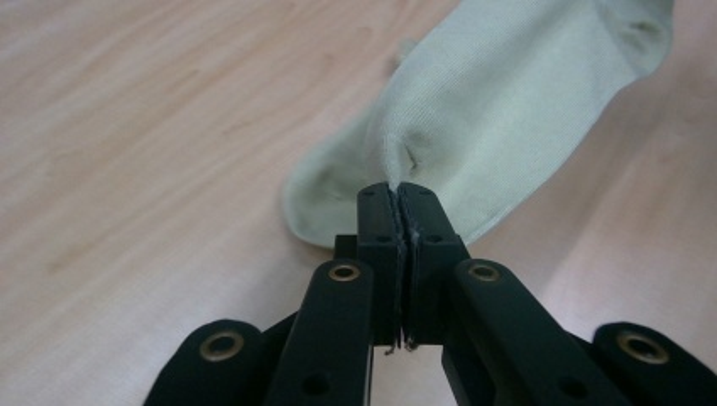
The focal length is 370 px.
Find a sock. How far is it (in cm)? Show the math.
Position in the image: (479, 119)
Endpoints: (414, 49), (546, 179)
Span in pixels = sqrt((546 - 414)^2 + (179 - 49)^2) = 185 px
Real span ≈ 5.9 cm
Depth = focal length * real span / span in pixels = 370 * 5.9 / 185 = 11.8 cm
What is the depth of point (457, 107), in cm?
11.6
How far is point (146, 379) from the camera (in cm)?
16.8
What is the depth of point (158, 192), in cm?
21.4
